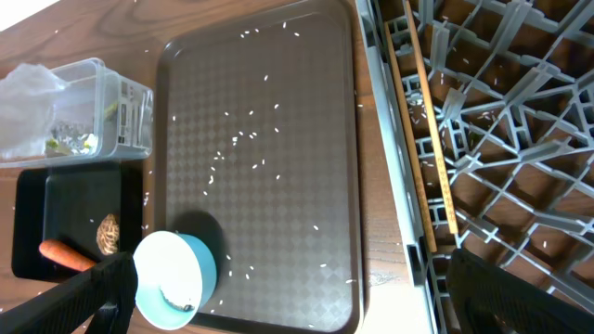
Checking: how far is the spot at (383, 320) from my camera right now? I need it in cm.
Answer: 31.7 centimetres
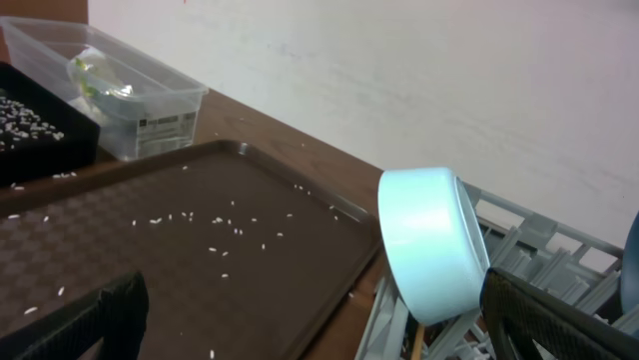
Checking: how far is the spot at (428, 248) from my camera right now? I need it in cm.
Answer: 19.7 centimetres
